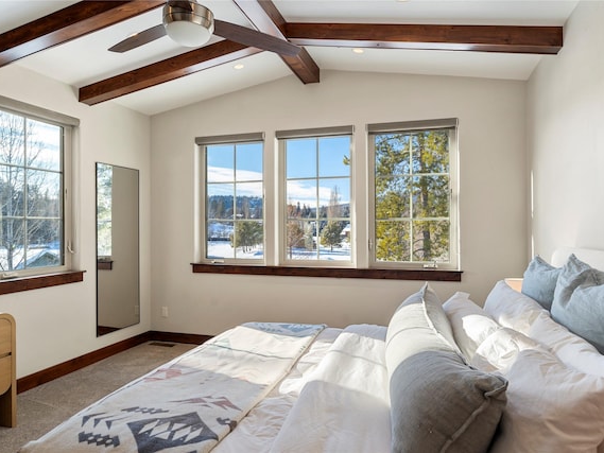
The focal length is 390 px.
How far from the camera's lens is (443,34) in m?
2.67

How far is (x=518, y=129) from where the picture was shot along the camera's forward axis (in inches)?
130

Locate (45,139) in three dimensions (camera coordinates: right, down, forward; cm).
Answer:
(-221, -75, 334)

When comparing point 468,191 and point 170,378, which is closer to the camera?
point 170,378

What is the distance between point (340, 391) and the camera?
1387mm

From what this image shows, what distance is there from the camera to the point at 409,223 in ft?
12.0

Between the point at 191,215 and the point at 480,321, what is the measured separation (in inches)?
131

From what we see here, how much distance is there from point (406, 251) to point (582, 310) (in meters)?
2.27

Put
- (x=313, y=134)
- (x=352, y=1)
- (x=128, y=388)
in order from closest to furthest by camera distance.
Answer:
(x=128, y=388) < (x=352, y=1) < (x=313, y=134)

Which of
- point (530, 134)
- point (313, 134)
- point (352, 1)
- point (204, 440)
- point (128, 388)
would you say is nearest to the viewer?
point (204, 440)

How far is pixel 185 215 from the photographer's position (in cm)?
429

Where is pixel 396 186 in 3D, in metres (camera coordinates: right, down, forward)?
(0.89, -0.38, 3.69)

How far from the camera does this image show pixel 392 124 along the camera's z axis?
3.61m

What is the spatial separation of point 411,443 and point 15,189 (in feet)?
11.1

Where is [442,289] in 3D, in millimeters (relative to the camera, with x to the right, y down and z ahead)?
(1242, 555, 3456)

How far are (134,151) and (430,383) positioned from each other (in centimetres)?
401

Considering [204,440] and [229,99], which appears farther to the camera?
[229,99]

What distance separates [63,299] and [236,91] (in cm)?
259

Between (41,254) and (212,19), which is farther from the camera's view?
(41,254)

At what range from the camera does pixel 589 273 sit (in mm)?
1566

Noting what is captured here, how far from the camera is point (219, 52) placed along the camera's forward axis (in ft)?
10.1

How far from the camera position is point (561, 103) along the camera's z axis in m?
2.49

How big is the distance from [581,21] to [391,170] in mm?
1785
